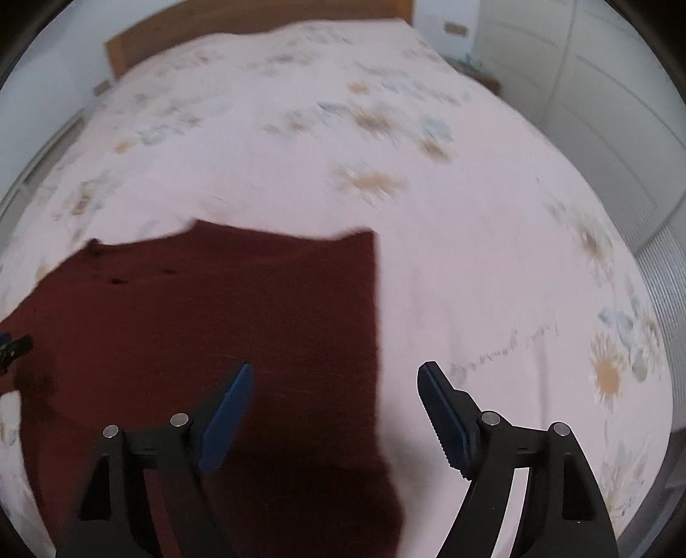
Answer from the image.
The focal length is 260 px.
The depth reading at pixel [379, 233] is 24.1 centimeters.
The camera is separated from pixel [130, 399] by 16.3 centimeters.
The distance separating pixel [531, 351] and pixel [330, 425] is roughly 18.2 centimeters.
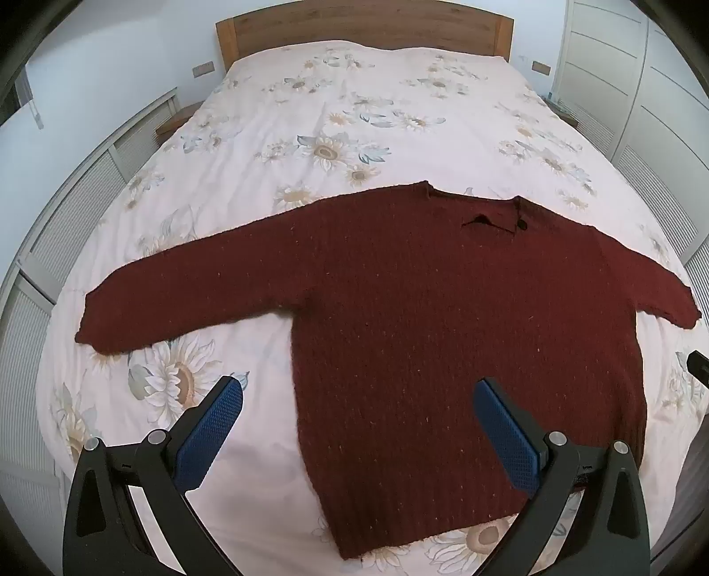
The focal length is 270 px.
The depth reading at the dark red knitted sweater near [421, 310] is 29.9 centimeters.
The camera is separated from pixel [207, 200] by 43.3 centimeters.
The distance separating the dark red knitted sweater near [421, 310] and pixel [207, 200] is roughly 42.7 centimeters.
